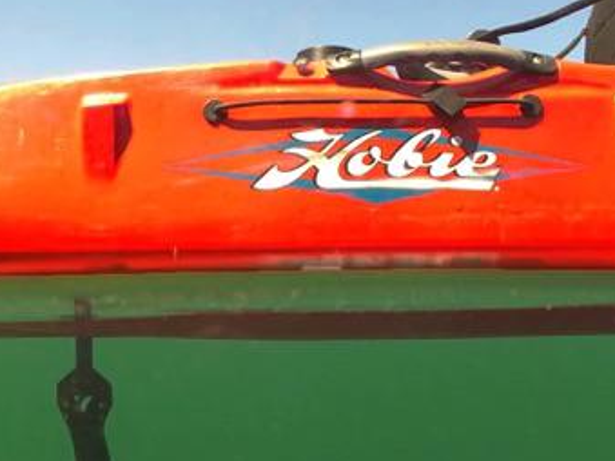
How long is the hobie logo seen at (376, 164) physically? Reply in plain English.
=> Along its longest axis, the hobie logo seen at (376, 164) measures 540 millimeters.
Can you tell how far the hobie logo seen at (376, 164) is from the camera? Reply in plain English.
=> The hobie logo seen at (376, 164) has a depth from the camera of 866 millimeters.
